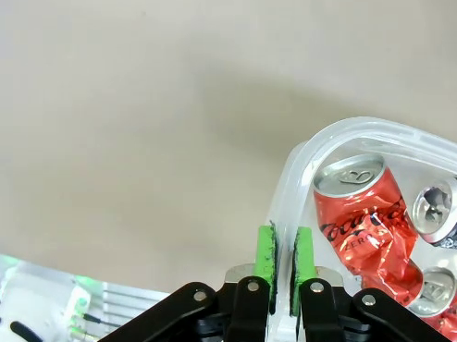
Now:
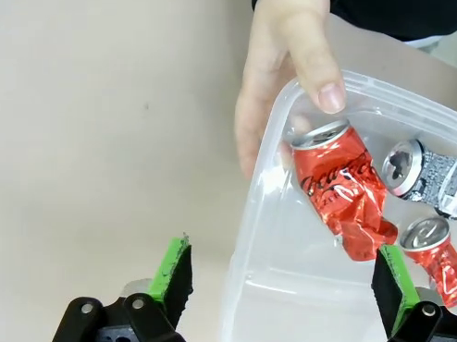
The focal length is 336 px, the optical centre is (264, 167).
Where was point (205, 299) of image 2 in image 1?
[212, 155]
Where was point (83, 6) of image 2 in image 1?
out of view
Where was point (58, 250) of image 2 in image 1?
[44, 101]
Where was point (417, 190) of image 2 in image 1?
moved
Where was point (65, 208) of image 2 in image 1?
[56, 50]
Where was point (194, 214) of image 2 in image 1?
[204, 48]
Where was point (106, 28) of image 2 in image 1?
out of view
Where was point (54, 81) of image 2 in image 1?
out of view
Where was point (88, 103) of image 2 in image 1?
out of view
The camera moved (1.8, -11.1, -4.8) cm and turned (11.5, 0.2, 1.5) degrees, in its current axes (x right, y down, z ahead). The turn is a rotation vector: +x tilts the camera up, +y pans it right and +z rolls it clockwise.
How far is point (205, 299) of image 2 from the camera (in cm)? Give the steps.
Same point in image 1: (212, 155)
Lens distortion: too large to triangulate
Depth ≈ 41.3 cm
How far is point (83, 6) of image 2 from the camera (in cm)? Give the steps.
Same point in image 1: out of view, so can't triangulate
Depth ≈ 34.2 cm
